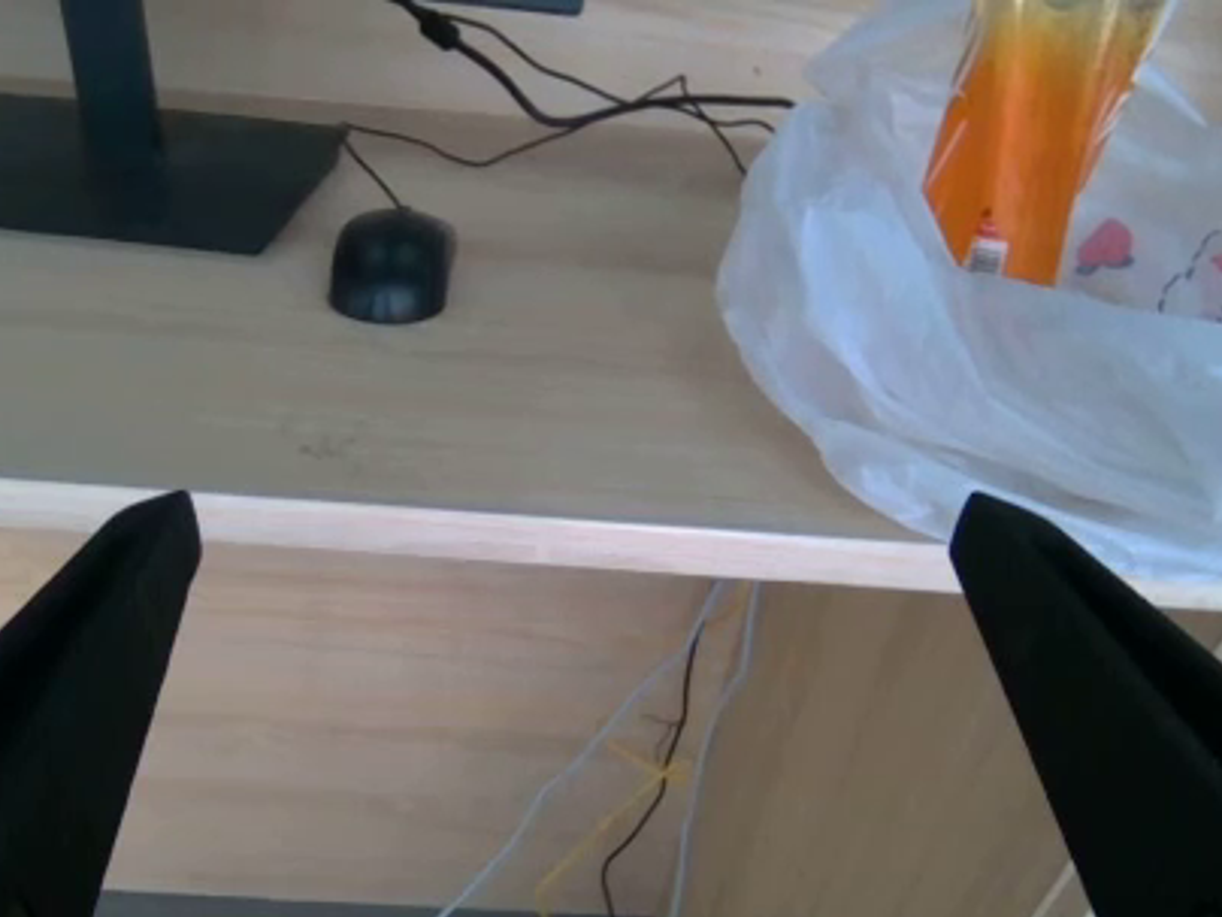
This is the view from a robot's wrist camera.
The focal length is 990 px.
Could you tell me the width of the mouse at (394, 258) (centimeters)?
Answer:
5.0 centimeters.
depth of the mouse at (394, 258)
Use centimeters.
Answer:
41.7 centimeters.
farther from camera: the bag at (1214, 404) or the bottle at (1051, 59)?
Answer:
The bottle.
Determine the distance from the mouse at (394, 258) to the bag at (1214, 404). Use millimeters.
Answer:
300 millimeters.
